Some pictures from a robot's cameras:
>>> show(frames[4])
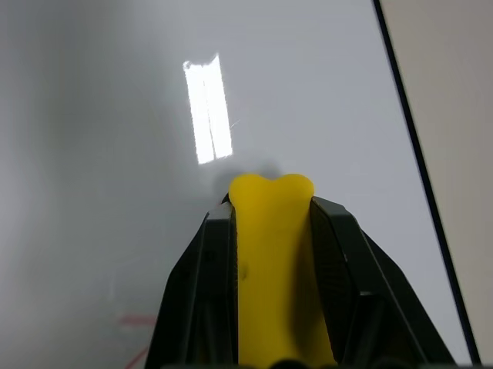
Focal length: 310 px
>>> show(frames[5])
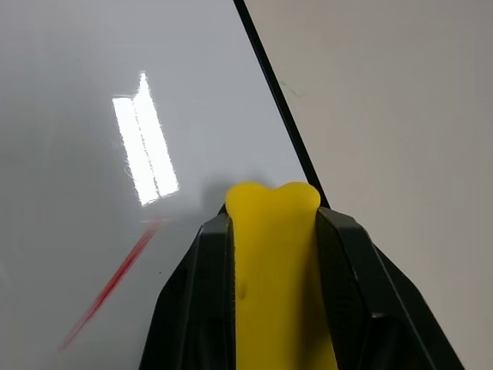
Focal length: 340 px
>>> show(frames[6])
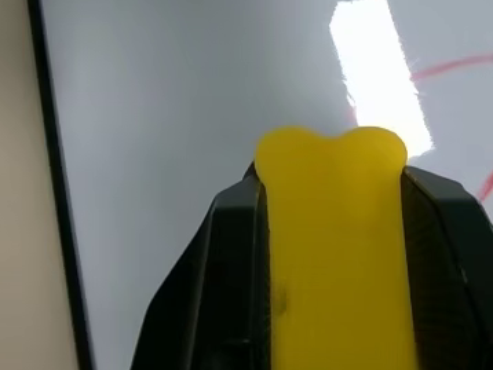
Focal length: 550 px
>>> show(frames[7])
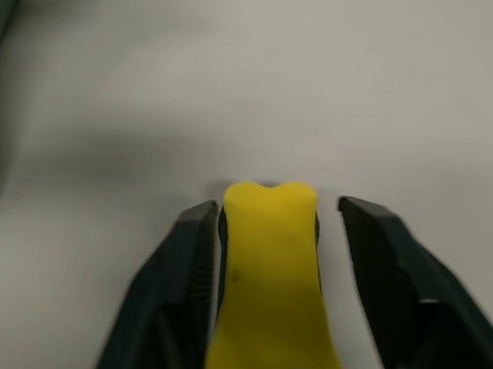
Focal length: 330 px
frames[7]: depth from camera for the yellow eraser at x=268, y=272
The yellow eraser at x=268, y=272 sits about 4.0 inches away.
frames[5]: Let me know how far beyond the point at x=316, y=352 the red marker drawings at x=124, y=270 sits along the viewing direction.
My estimate is 1.1 inches.
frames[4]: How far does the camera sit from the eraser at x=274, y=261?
It's roughly 3.4 inches from the lens.
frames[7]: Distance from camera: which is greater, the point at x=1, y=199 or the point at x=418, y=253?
The farther one is the point at x=1, y=199.
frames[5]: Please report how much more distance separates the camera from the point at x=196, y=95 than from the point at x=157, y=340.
Something like 2.7 inches.
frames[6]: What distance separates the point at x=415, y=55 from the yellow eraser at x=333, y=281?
About 3.9 inches apart.
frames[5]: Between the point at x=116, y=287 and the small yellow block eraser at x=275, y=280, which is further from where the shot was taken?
The point at x=116, y=287 is the farther one.
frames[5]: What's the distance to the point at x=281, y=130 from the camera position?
Maybe 5.1 inches.
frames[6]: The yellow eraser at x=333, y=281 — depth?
Its depth is about 3.3 inches.
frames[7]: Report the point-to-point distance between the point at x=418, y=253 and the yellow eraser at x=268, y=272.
roughly 1.8 inches
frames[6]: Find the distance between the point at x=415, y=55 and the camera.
Roughly 6.3 inches.
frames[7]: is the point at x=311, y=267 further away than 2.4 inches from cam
yes
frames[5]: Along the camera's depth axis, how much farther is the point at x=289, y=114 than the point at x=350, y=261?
It's 2.4 inches farther away.
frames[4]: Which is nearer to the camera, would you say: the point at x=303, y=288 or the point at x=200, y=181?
The nearer one is the point at x=303, y=288.
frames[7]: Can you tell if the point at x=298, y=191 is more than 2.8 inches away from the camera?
yes
